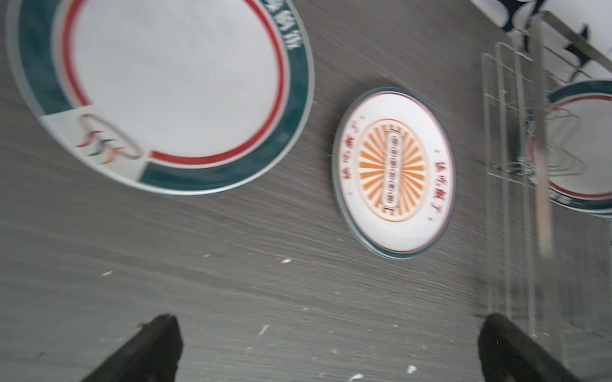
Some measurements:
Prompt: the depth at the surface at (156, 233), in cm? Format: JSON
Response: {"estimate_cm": 26.4}

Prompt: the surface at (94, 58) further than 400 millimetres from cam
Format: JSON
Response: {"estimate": false}

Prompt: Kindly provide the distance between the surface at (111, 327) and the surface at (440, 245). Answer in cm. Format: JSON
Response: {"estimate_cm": 34.6}

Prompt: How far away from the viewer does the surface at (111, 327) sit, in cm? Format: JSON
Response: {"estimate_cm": 25.0}

